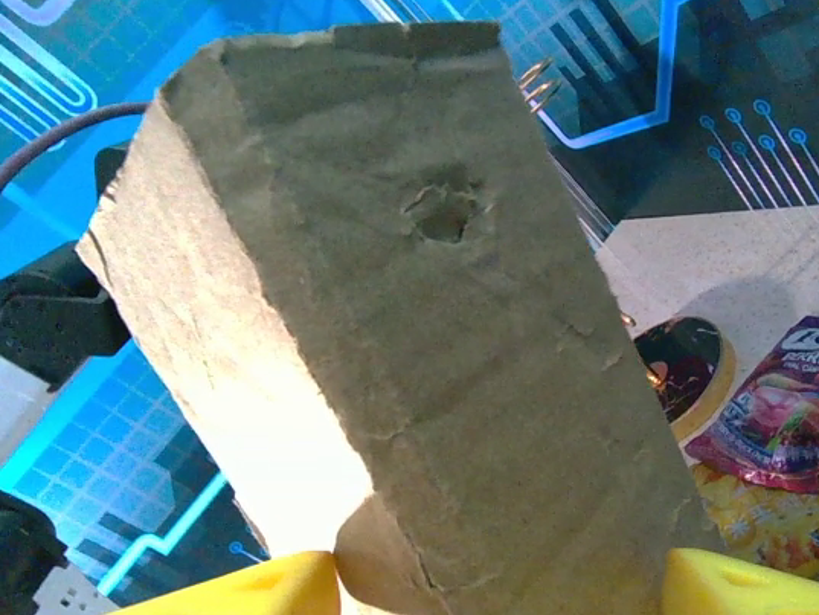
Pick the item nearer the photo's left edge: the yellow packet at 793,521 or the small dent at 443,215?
the small dent
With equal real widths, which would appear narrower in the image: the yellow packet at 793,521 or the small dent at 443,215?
the yellow packet
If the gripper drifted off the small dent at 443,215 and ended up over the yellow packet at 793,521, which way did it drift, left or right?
right
